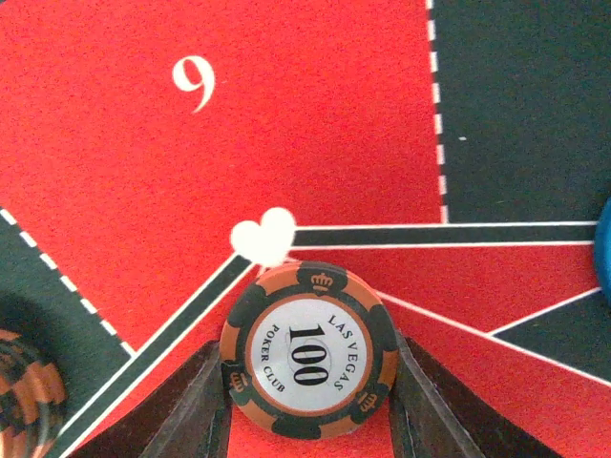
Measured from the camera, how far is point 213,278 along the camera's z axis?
0.313 ft

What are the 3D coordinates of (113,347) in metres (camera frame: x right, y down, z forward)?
(-0.050, 0.031, 0.096)

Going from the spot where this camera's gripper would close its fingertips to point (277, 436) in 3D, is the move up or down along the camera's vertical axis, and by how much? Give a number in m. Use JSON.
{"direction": "down", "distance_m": 0.021}

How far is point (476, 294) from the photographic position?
95 millimetres

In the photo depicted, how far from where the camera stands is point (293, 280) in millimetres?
82

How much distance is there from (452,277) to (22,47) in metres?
0.12

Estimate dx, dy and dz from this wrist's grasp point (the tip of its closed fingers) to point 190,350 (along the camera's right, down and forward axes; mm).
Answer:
(-31, -2, 1)

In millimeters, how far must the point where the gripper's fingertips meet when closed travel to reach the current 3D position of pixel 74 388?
62

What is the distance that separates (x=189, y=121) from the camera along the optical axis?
0.09m

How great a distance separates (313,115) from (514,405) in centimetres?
9.1

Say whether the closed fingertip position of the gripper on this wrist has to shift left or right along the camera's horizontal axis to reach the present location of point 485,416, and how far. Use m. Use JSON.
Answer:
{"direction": "right", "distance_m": 0.027}

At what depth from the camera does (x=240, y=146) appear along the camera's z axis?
0.09m

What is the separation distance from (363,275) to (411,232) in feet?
0.05

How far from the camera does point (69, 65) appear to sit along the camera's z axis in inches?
3.63

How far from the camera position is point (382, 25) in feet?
0.30

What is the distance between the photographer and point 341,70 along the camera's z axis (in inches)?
3.63

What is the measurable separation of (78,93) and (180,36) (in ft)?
0.10

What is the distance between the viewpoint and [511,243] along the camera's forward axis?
9.4 centimetres

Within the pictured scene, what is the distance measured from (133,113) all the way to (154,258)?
3.7 centimetres

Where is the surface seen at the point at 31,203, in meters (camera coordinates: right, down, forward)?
(-0.070, -0.007, 0.094)

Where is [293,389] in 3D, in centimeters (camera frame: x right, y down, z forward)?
(-0.3, 3.5, 8.3)
